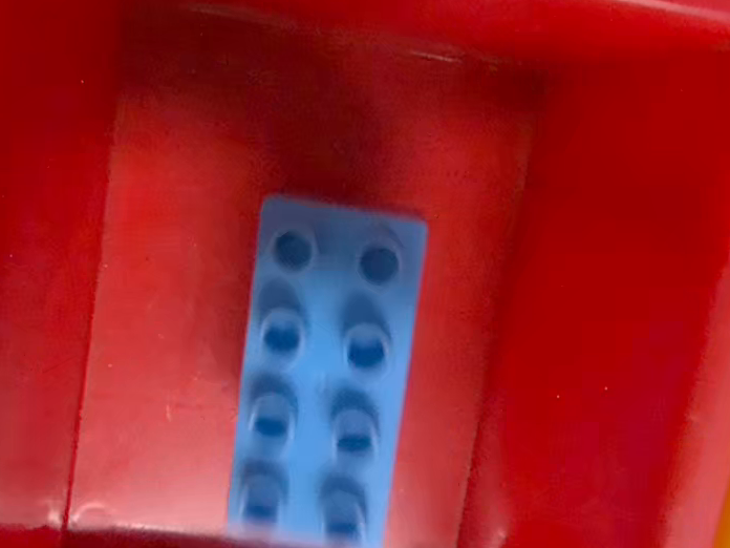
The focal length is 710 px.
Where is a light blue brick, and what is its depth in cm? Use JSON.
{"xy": [327, 379], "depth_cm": 13.3}
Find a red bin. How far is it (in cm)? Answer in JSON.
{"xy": [649, 171], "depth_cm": 12.0}
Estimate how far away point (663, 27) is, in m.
0.103
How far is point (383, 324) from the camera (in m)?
0.134
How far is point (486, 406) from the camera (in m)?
0.175
